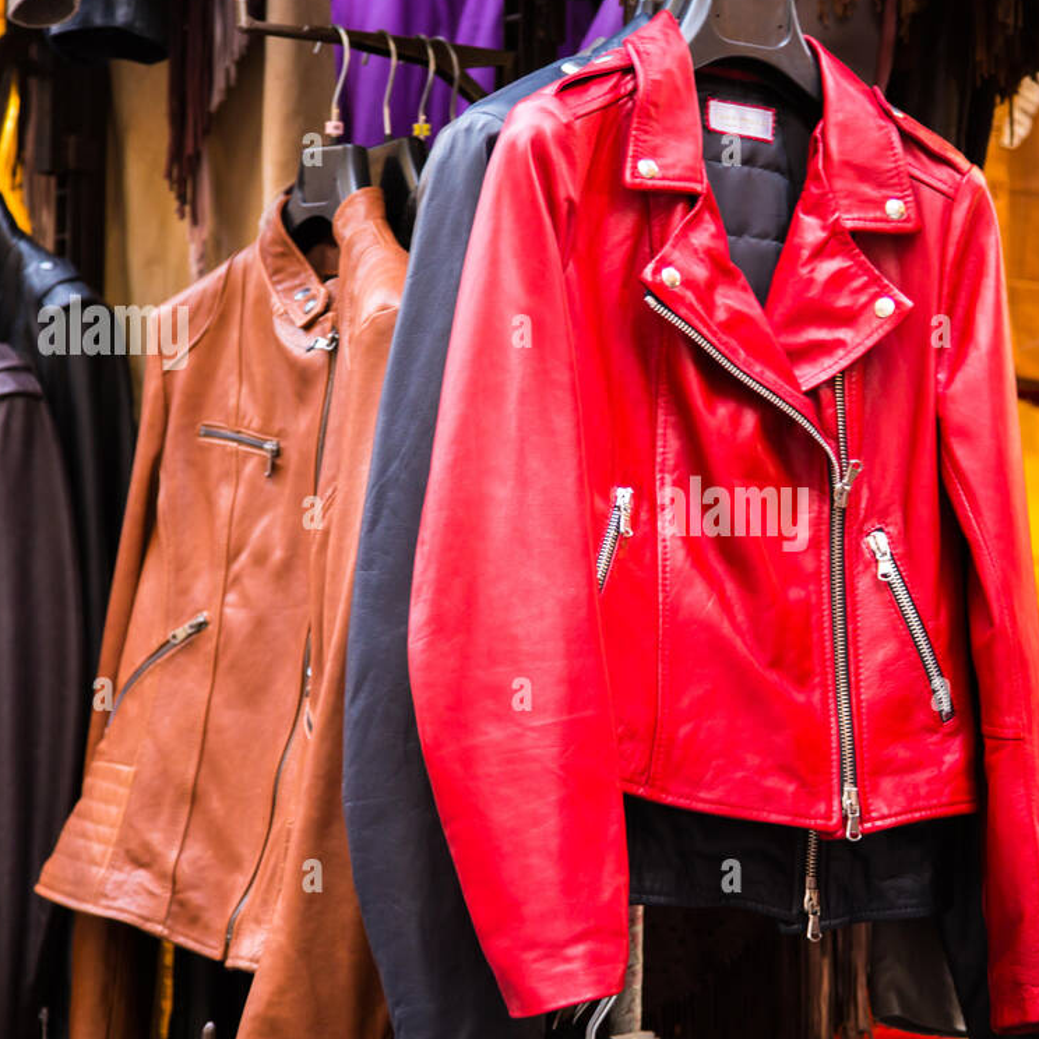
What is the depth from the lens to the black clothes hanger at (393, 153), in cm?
209.4
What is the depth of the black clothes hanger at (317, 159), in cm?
213.7
